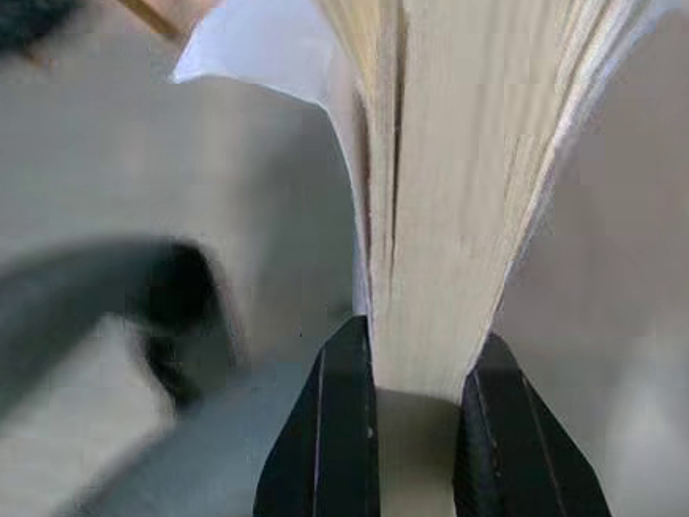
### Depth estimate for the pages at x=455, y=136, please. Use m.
0.074 m.

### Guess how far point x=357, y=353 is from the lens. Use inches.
The camera is 3.3 in from point x=357, y=353.

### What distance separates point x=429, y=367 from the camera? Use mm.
About 82 mm.

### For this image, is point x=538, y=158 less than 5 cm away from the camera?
No

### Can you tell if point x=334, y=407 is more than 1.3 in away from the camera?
Yes

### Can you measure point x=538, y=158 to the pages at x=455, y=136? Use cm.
1.0 cm or so.

